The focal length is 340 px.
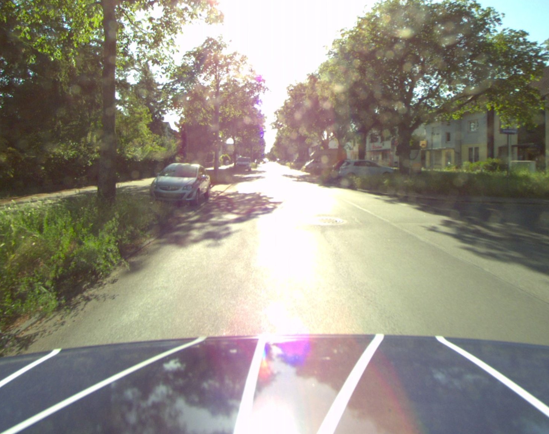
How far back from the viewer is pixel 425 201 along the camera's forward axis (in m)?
14.0

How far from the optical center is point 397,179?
18.7m

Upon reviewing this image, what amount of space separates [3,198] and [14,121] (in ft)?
27.5

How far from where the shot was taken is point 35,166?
13872 mm

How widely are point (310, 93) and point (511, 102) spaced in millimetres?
19017

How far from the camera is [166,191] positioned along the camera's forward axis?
11717 mm

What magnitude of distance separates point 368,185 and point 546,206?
24.4 feet

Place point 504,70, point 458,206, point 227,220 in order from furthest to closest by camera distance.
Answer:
point 504,70
point 458,206
point 227,220

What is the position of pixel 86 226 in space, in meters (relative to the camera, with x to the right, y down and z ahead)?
(-3.15, 0.15, 5.74)

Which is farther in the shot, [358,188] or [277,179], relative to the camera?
[277,179]

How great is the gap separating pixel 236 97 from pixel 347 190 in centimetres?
1114

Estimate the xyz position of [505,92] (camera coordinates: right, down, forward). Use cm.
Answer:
(1163, -627, 1701)

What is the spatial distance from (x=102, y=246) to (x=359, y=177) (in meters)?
16.9

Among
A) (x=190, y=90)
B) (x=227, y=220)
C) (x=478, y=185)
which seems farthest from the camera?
(x=190, y=90)

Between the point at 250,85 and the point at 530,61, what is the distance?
17.3 m

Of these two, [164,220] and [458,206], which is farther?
[458,206]

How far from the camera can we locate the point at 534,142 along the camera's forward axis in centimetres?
2808

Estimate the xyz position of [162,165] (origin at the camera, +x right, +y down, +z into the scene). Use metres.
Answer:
(-9.87, -4.54, 29.58)

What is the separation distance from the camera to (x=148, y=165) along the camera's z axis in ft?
86.0

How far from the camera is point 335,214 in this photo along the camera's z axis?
10.4 m

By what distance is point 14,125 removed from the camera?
17977 mm

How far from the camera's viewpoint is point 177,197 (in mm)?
11552

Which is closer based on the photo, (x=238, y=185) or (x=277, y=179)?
(x=238, y=185)
